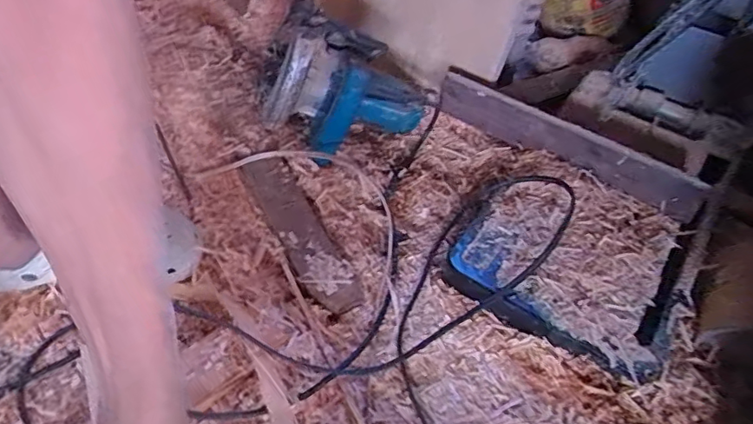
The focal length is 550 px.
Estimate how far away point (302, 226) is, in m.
0.679
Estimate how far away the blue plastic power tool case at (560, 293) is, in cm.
65.1
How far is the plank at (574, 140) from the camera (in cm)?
72.5
